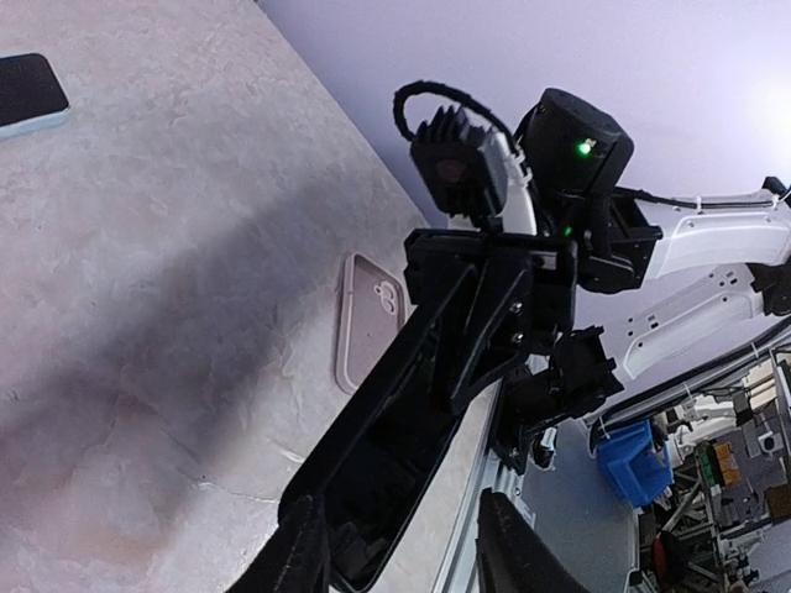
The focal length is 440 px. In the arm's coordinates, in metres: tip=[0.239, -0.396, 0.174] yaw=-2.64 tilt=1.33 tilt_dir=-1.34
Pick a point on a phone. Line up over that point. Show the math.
Phone: pixel (47, 104)
Where the gripper would land: (165, 550)
Gap right in the picture ≈ -0.195 m
Gap up in the picture ≈ 0.218 m
Picture right, in the arm's axes = (cos(yaw), sin(yaw)) = (cos(-2.64), sin(-2.64)) = (-0.877, -0.481)
Picture up, in the arm's axes = (-sin(yaw), cos(yaw)) = (0.481, -0.877)
Move = gap right × picture right + gap up × picture up = -0.195 × (-0.877, -0.481) + 0.218 × (0.481, -0.877) = (0.276, -0.097) m
Goal = tip + move = (0.239, -0.396) + (0.276, -0.097) = (0.515, -0.493) m
Length of the move = √(0.276² + (-0.097)²) = 0.293 m
Already lined up (within 0.02 m)? 0.293 ≥ 0.02, so no
